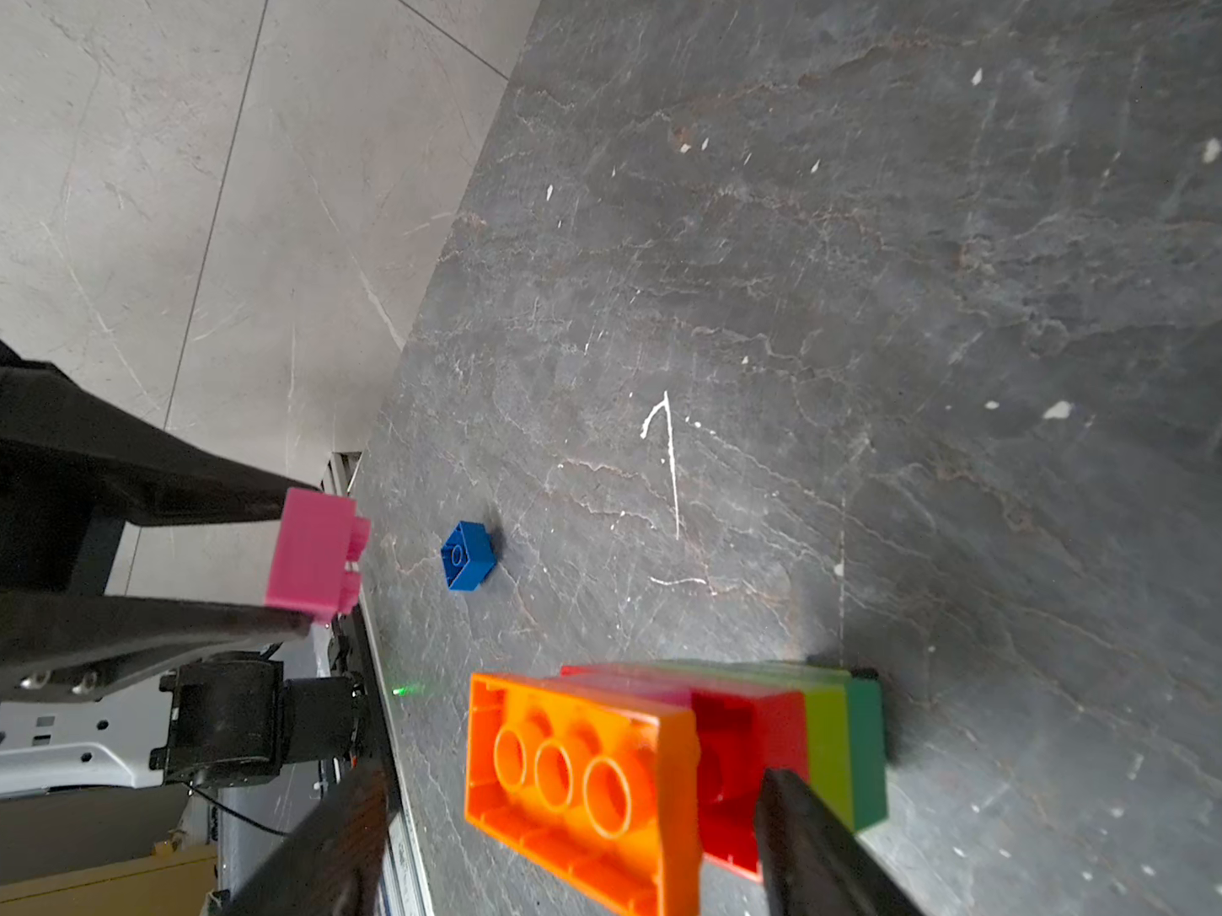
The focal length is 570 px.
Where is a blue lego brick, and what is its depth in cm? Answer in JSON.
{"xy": [469, 557], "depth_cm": 36.6}
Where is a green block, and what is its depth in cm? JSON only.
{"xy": [818, 718], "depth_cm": 13.3}
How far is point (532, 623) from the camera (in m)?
0.340
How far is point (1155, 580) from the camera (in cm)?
14.3
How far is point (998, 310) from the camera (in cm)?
17.8
